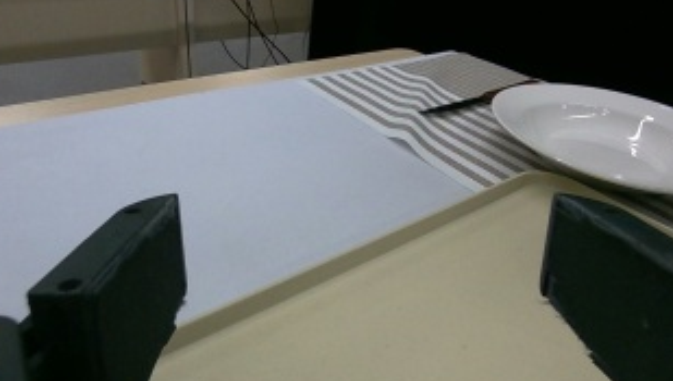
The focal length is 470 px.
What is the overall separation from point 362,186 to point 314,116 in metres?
0.13

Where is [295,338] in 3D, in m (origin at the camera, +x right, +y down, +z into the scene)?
(-0.021, 0.076, 0.242)

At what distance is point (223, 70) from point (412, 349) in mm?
1906

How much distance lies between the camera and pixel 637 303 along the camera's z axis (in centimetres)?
7.6

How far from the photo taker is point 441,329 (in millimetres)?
257

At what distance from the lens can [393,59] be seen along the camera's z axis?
0.68 m

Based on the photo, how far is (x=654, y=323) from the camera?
0.07 metres

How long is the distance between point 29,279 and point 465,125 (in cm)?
40.6

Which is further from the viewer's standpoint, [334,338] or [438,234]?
[438,234]

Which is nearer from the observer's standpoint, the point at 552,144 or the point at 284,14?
the point at 552,144

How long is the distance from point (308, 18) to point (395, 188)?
6.012 ft

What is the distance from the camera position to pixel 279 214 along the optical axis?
0.34 m

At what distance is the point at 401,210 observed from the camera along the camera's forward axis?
0.36 meters

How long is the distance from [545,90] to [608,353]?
1.546ft

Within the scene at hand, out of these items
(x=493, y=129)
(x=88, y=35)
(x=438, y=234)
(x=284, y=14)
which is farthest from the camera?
(x=284, y=14)

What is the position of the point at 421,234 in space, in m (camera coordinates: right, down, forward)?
(0.057, 0.029, 0.322)

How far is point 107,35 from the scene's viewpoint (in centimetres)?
161.6

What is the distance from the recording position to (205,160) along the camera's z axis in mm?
391

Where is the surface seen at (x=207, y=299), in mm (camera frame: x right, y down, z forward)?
(-72, 61, 264)

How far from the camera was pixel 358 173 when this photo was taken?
1.301 feet

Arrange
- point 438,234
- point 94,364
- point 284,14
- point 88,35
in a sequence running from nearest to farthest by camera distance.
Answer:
point 94,364 → point 438,234 → point 88,35 → point 284,14

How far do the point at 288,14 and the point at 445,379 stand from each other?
1966mm

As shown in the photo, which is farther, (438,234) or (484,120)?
(484,120)
